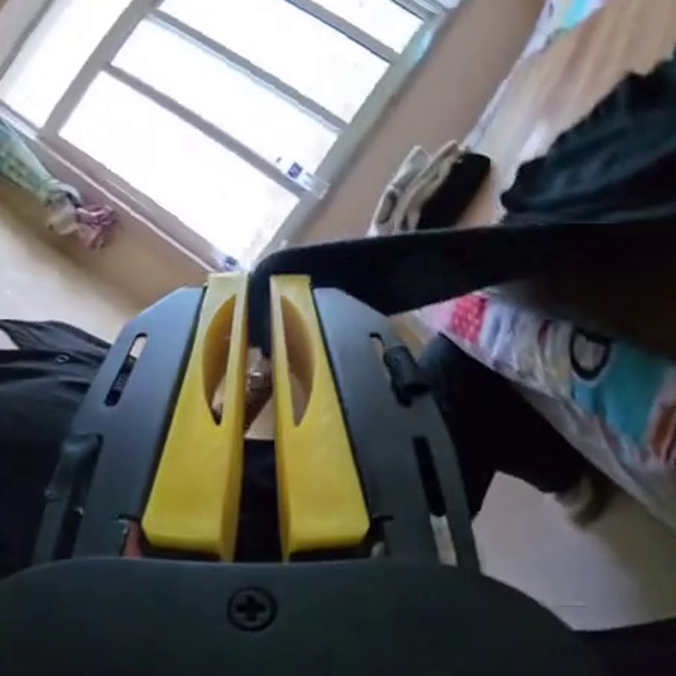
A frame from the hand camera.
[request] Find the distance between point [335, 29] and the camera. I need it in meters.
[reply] about 1.859m
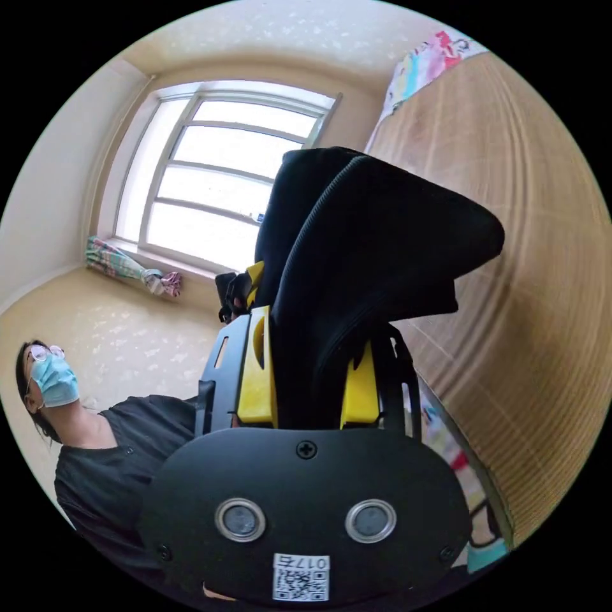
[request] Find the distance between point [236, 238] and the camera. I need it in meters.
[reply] about 1.528m
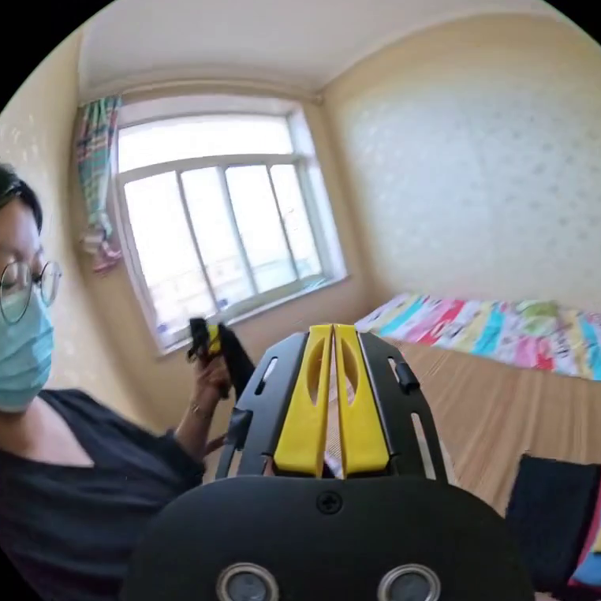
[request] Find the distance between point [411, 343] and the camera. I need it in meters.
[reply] about 1.287m
